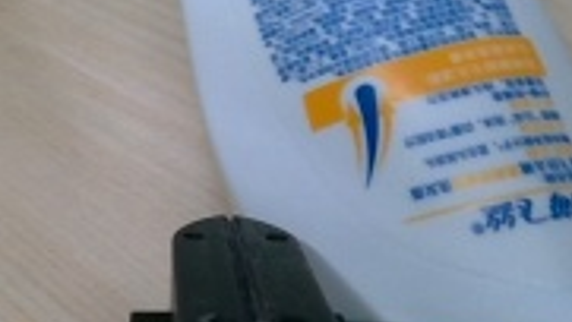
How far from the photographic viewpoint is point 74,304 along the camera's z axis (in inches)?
4.95

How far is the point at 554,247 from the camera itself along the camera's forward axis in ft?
0.35

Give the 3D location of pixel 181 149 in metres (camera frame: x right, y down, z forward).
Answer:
(-0.022, -0.002, 0.143)

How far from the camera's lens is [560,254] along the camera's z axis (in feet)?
0.35

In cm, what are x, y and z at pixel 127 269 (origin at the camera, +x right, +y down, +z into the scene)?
(-3.1, 2.1, 12.9)

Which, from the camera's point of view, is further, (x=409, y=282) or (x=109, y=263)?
(x=109, y=263)

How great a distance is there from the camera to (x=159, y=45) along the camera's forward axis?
6.19 inches

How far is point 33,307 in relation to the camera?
125 millimetres

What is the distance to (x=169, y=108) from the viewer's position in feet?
0.49

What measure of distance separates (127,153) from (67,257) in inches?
1.02

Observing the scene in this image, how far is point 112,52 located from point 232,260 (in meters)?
0.08

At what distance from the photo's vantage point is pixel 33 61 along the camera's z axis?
0.15 metres

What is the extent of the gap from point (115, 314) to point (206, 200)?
0.03 metres

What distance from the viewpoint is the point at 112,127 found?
14.6 centimetres

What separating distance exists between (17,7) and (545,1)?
120mm

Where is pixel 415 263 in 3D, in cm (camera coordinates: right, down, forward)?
(1.9, 1.6, 10.8)

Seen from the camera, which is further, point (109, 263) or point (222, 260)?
point (109, 263)

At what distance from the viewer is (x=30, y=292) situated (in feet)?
0.41

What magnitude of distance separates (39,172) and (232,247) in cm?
6.5
